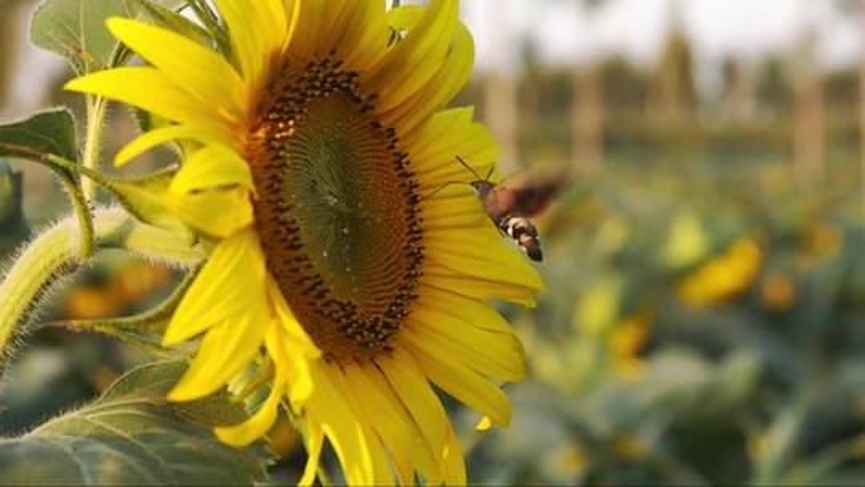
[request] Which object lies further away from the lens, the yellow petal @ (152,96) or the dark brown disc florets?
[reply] dark brown disc florets
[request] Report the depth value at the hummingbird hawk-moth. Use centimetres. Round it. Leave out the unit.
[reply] 83
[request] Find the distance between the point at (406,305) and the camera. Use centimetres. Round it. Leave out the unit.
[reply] 81
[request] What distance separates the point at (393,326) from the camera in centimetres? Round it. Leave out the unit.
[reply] 79
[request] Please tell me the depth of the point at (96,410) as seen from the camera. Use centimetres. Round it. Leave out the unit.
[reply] 69
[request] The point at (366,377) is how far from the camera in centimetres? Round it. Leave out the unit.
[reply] 75
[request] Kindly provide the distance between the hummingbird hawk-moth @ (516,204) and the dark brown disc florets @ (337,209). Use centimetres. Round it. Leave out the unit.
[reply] 8
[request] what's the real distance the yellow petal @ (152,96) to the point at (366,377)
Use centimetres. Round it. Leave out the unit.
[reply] 14
